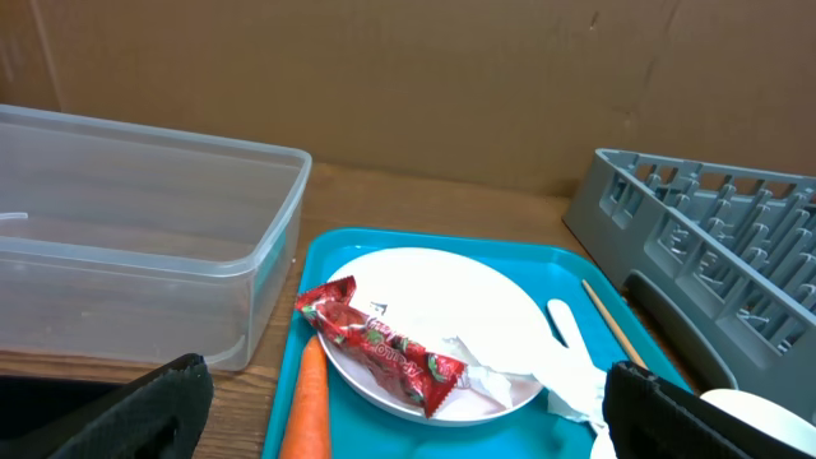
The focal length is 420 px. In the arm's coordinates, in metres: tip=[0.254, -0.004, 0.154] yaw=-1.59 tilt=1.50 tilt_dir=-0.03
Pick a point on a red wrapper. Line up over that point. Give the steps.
Red wrapper: at (380, 344)
Going straight down, the gripper lands: below the image
Error right in the image ≈ 0.003 m
Error up in the image ≈ 0.123 m
Image right, in the arm's axes = (cos(yaw), sin(yaw)) = (cos(-1.59), sin(-1.59)) = (-0.019, -1.000)
Image up, in the arm's axes = (-sin(yaw), cos(yaw)) = (1.000, -0.019)
Move = error right × image right + error up × image up = 0.003 × (-0.019, -1.000) + 0.123 × (1.000, -0.019) = (0.123, -0.005) m
New position = tip + move = (0.254, -0.004) + (0.123, -0.005) = (0.377, -0.009) m
Length of the move = √(0.123² + (-0.005)²) = 0.123 m
Lined up before moving (within 0.02 m)? 0.123 ≥ 0.02, so no
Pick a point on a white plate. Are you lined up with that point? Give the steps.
White plate: at (439, 300)
Going straight down, the gripper lands: below the image
Error right in the image ≈ 0.053 m
Error up in the image ≈ 0.219 m
Image right, in the arm's axes = (cos(yaw), sin(yaw)) = (cos(-1.59), sin(-1.59)) = (-0.019, -1.000)
Image up, in the arm's axes = (-sin(yaw), cos(yaw)) = (1.000, -0.019)
Move = error right × image right + error up × image up = 0.053 × (-0.019, -1.000) + 0.219 × (1.000, -0.019) = (0.218, -0.057) m
New position = tip + move = (0.254, -0.004) + (0.218, -0.057) = (0.472, -0.061) m
Length of the move = √(0.218² + (-0.057)²) = 0.225 m
Lined up (within 0.02 m)? 0.225 ≥ 0.02, so no
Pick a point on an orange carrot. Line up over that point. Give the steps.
Orange carrot: at (304, 411)
Going straight down, the gripper lands: below the image
Error right in the image ≈ -0.036 m
Error up in the image ≈ 0.087 m
Image right, in the arm's axes = (cos(yaw), sin(yaw)) = (cos(-1.59), sin(-1.59)) = (-0.019, -1.000)
Image up, in the arm's axes = (-sin(yaw), cos(yaw)) = (1.000, -0.019)
Move = error right × image right + error up × image up = -0.036 × (-0.019, -1.000) + 0.087 × (1.000, -0.019) = (0.088, 0.034) m
New position = tip + move = (0.254, -0.004) + (0.088, 0.034) = (0.342, 0.030) m
Length of the move = √(0.088² + 0.034²) = 0.094 m
Lined up before moving (within 0.02 m)? 0.094 ≥ 0.02, so no
